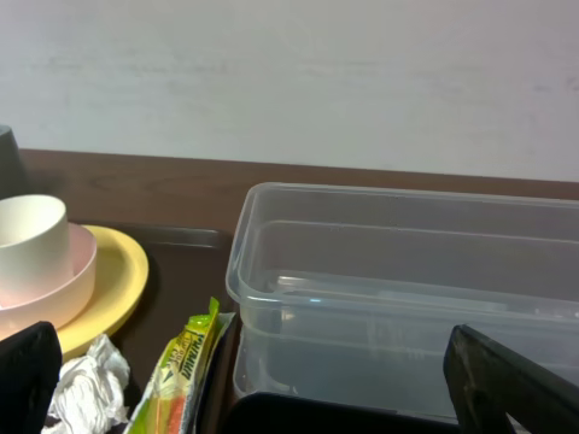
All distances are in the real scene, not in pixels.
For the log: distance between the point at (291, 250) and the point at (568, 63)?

approximately 44.3 centimeters

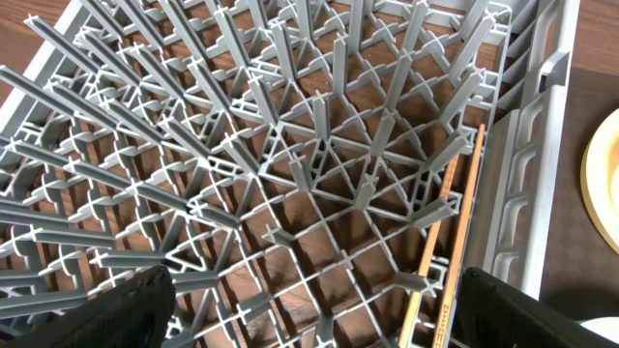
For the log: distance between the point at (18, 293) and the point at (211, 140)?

approximately 23.5 centimeters

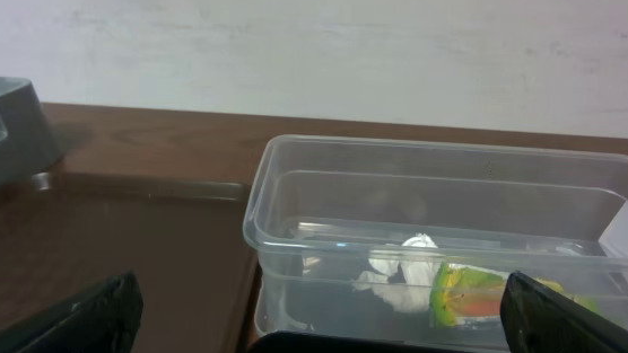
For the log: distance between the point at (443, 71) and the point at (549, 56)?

approximately 15.9 centimeters

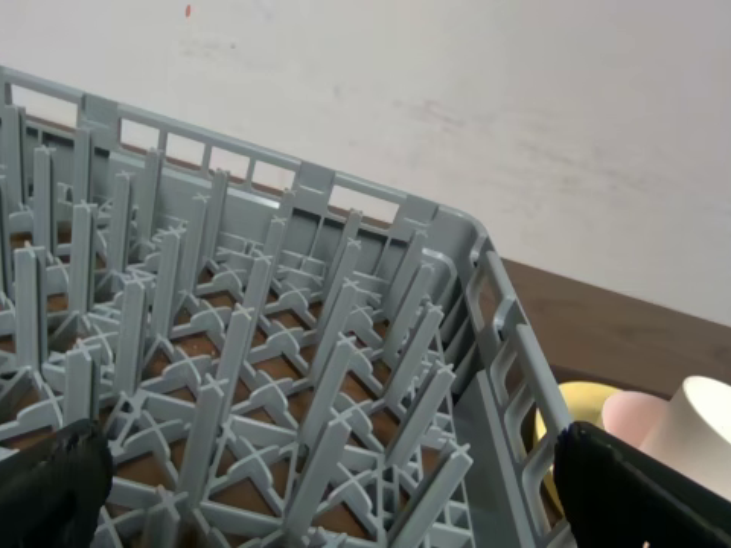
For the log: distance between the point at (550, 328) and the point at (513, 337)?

approximately 23.6 centimeters

